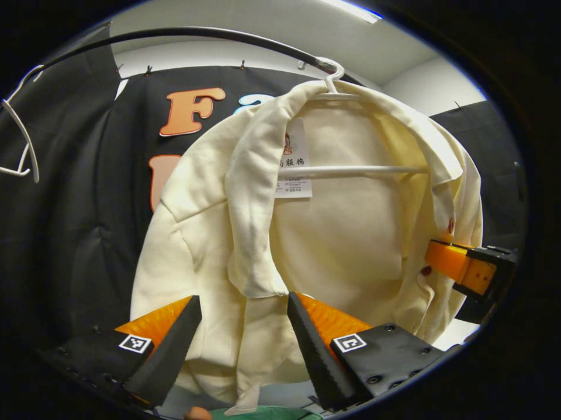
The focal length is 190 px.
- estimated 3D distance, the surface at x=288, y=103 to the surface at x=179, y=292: 8in
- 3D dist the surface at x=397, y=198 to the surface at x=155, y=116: 36in
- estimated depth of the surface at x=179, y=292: 5in
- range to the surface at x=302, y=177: 7in
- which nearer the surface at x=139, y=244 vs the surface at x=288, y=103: The surface at x=288, y=103
